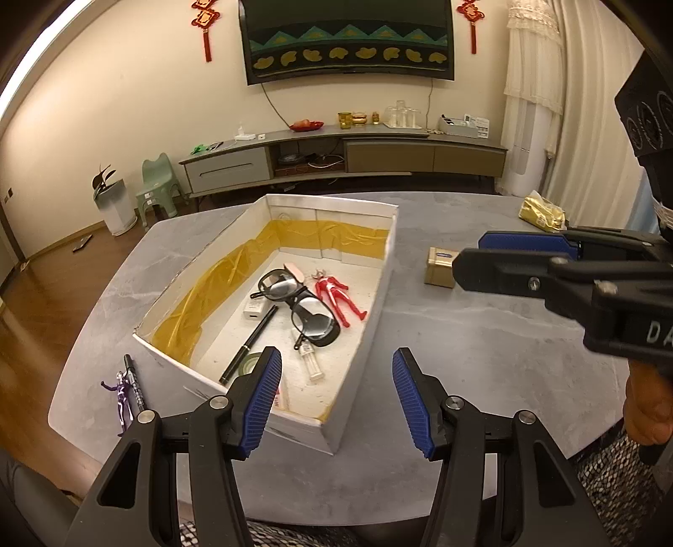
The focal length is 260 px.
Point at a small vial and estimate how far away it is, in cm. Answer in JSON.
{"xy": [311, 364], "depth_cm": 30.8}
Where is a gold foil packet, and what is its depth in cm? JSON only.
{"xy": [543, 213], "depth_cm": 50.0}
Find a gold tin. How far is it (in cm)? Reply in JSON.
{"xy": [439, 273], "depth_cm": 37.9}
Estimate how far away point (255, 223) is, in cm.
40.0
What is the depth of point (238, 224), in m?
0.359
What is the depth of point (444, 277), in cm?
38.2
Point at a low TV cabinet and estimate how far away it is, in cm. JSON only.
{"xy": [345, 157], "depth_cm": 148.6}
